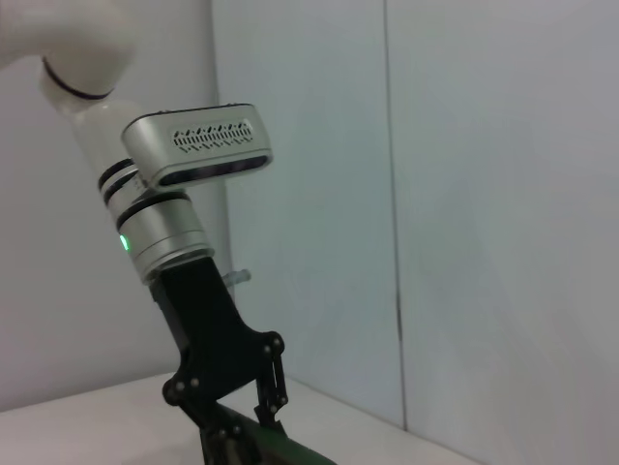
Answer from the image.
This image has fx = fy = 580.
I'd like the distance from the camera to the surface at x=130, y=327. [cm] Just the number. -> 88.4
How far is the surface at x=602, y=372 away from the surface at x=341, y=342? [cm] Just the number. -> 33.2
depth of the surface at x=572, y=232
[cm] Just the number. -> 45.7
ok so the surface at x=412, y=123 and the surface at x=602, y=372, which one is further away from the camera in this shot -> surface at x=412, y=123
